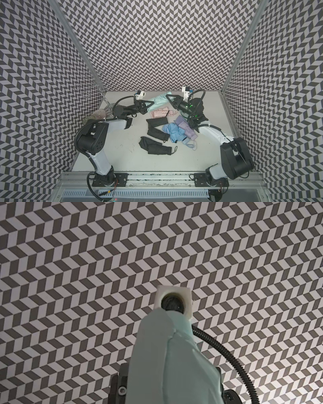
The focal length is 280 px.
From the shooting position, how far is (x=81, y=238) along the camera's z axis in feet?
2.17

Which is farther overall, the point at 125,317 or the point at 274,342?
the point at 274,342

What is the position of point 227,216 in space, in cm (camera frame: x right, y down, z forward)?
(15.8, -18.4, 73.4)

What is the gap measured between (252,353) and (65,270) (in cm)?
51.3

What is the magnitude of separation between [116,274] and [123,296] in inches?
1.91

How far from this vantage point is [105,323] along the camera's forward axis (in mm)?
675

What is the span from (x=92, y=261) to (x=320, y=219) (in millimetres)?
595

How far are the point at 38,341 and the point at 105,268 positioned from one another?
22.3cm

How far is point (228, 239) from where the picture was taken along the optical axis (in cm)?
73.5

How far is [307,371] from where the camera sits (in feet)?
2.61

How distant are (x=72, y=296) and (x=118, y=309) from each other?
10.8 cm

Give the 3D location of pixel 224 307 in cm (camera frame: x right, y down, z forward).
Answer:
(16.2, 1.7, 73.2)

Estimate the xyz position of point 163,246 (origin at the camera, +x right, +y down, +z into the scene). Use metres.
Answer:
(0.006, -0.116, 0.700)

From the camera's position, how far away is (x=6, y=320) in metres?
0.62

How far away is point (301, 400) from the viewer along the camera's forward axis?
79.4 cm

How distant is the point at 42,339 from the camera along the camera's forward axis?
64.3 centimetres

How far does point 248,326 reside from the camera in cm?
74.9

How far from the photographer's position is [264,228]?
75.7cm

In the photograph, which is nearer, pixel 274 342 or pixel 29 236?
pixel 29 236

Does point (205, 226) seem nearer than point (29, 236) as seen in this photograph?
No

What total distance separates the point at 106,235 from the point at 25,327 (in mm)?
270
